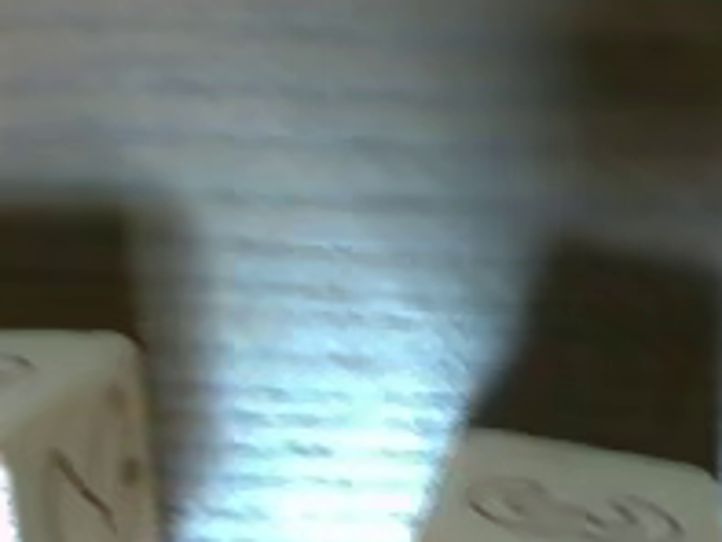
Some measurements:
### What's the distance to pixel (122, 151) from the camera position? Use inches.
5.2 inches

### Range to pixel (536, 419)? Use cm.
12.8 centimeters

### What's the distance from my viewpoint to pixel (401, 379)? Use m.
0.130 meters

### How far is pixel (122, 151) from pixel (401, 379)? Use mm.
38 millimeters

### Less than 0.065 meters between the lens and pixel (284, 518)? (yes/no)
no

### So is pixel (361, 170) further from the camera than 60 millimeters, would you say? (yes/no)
yes

